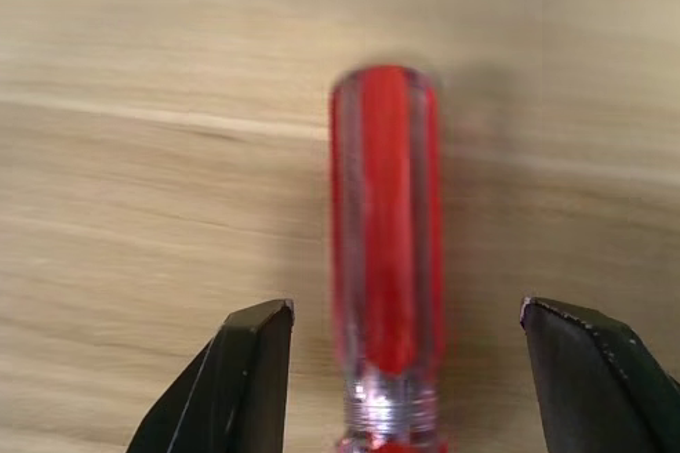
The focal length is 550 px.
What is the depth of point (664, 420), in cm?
6.6
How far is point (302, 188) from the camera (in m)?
0.135
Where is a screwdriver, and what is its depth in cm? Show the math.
Location: (385, 137)
Edge pixels: (334, 320), (442, 317)
Span in pixels = √((442 - 334)² + (320 - 317)²) = 108 px
True span ≈ 2.3 cm
Distance = focal length × true span / span in pixels = 550 × 2.3 / 108 = 11.7 cm
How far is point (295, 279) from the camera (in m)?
0.132
